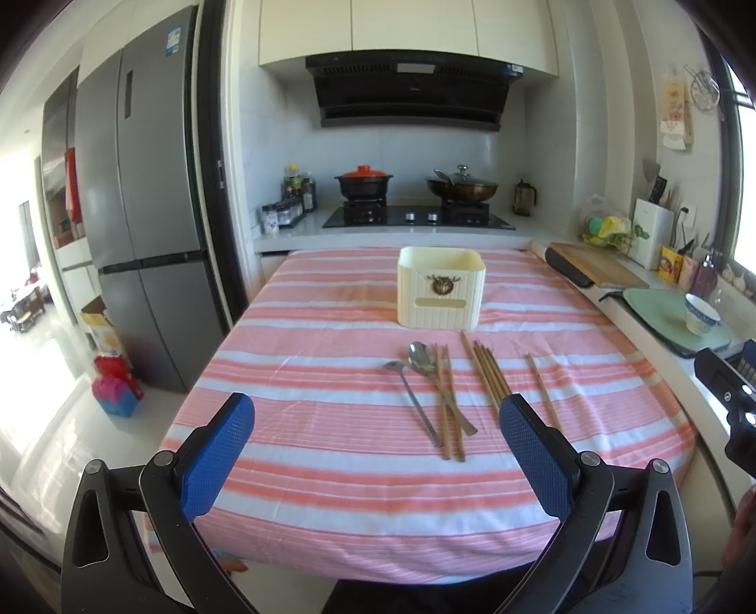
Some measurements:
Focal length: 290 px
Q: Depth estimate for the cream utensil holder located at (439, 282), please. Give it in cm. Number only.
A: 50.7
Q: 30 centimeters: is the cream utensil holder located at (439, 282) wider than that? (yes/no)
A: No
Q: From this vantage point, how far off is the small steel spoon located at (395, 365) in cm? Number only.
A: 46.8
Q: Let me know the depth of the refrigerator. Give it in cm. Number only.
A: 103.7
